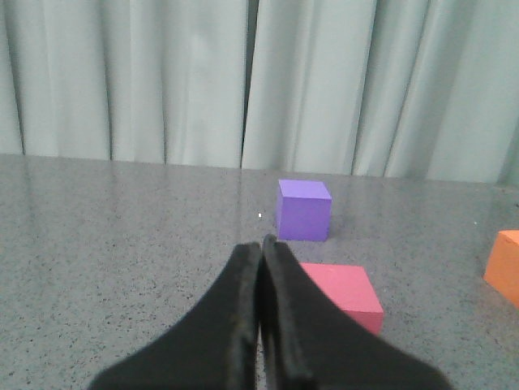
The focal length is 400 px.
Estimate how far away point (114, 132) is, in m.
0.72
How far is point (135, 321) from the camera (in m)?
0.35
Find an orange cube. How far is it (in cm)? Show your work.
Pixel: (501, 274)
Edges: (501, 231), (501, 293)
Size in pixels = 293 - 231 = 62 px
Actual size: about 6.5 cm
Depth = focal length * actual size / size in pixels = 400 * 6.5 / 62 = 41.9 cm
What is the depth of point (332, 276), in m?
0.33
